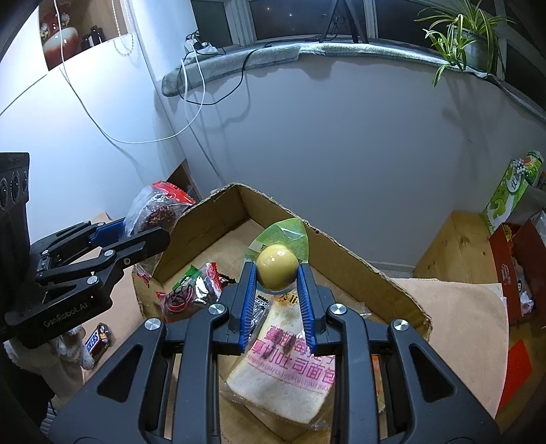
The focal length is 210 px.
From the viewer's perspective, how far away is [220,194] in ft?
0.808

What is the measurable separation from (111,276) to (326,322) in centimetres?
11.7

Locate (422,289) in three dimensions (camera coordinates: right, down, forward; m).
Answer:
(0.169, 0.084, 0.185)

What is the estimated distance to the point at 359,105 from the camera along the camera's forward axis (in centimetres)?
41.5

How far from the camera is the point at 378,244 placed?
758 mm

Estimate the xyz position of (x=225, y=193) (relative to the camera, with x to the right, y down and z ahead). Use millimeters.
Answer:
(-60, -26, 249)

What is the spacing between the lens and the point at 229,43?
2.895 ft

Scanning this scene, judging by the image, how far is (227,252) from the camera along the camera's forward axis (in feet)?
0.845

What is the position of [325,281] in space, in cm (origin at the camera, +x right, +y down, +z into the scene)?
(5.5, 7.0, 21.4)

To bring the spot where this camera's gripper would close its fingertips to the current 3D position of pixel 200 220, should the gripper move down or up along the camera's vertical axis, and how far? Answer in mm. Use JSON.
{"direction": "up", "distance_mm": 31}

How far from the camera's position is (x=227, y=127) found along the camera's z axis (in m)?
0.574

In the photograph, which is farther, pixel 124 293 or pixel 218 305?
pixel 124 293

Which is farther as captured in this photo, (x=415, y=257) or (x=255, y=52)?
(x=415, y=257)

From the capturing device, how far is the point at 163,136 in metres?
0.597

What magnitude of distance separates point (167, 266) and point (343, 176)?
513 millimetres

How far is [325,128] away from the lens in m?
0.492

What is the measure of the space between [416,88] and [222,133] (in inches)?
21.77

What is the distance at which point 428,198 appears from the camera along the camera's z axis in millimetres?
529

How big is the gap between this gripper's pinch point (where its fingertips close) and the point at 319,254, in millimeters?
85

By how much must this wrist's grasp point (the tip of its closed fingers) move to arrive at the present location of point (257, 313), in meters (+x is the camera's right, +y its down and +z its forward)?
(-0.019, 0.061, 0.065)

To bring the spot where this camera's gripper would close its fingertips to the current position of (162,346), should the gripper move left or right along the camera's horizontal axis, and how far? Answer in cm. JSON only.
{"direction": "left", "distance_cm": 4.2}

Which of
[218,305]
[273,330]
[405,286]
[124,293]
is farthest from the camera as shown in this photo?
[124,293]

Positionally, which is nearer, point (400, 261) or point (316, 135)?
point (316, 135)

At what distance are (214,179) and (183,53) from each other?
1.704ft

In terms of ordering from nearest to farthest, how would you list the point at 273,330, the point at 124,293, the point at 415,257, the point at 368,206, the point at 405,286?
1. the point at 273,330
2. the point at 405,286
3. the point at 124,293
4. the point at 368,206
5. the point at 415,257

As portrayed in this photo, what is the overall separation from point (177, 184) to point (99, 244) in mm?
716

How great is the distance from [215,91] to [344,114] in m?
0.348
